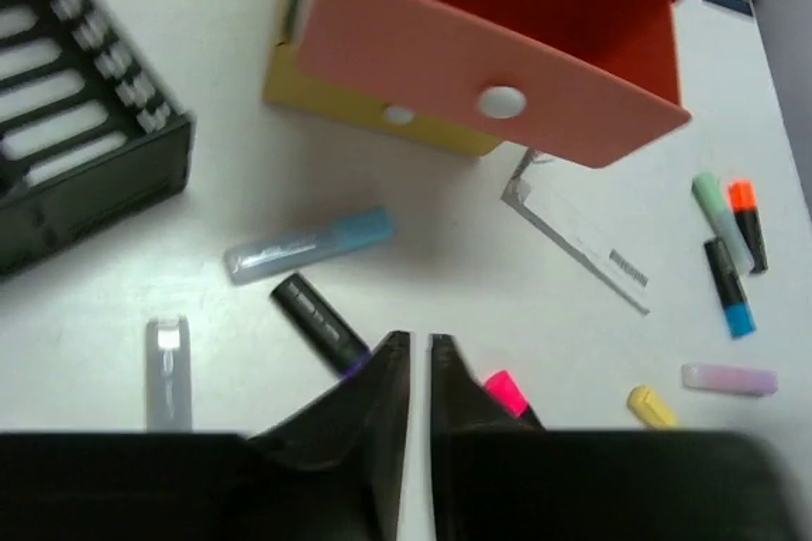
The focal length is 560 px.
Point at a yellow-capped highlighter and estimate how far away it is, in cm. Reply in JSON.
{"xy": [643, 402], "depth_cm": 48.3}
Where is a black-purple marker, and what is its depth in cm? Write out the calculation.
Location: (333, 338)
Opposite edges: (306, 337), (334, 313)
Size in the image = sqrt((334 - 306)**2 + (337 - 313)**2) = 37 px
Actual size ~ 2.4 cm
Distance = focal length * actual size / size in the image = 560 * 2.4 / 37 = 36.3 cm
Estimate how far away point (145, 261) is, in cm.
34.3
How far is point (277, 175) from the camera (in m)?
0.394
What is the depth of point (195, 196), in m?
0.365
